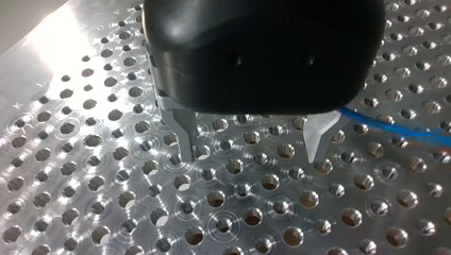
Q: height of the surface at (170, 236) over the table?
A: About 0.0 cm.
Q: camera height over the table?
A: About 15.0 cm.
